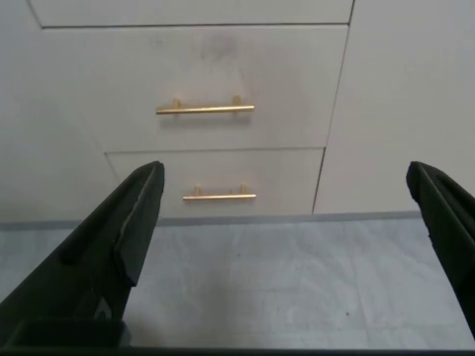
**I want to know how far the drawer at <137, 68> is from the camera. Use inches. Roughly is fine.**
18

